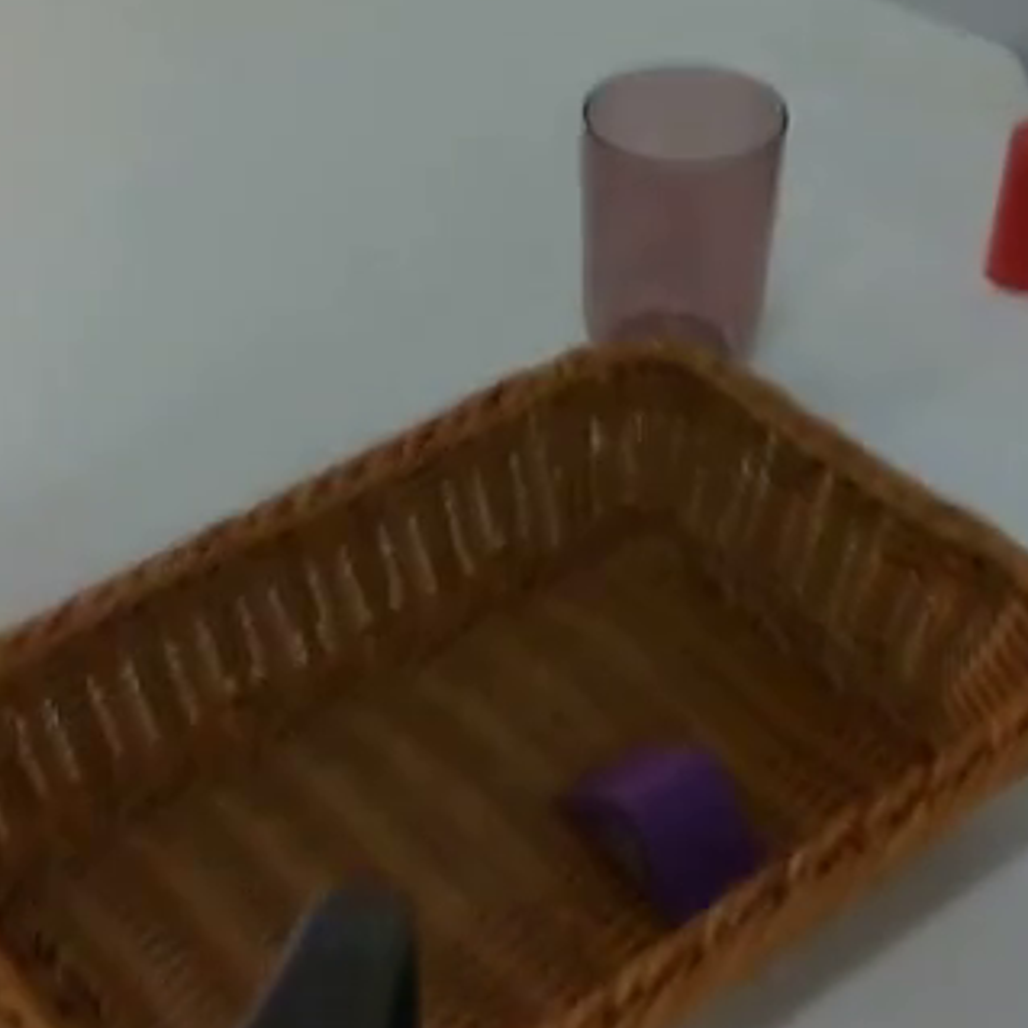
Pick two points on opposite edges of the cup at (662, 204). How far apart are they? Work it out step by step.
True size ~ 6.5 cm
Edge pixels: (584, 195), (776, 218)
Size in pixels = sqrt((776 - 584)**2 + (218 - 195)**2) = 193 px
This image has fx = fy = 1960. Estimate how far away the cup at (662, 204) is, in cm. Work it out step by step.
Distance = focal length * true size / size in pixels = 1960 * 6.5 / 193 = 66.0 cm
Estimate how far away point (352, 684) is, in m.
0.576
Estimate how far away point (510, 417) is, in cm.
58.7
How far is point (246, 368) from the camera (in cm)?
71.7
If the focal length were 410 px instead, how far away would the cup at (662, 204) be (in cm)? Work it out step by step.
Distance = focal length * true size / size in pixels = 410 * 6.5 / 193 = 13.8 cm
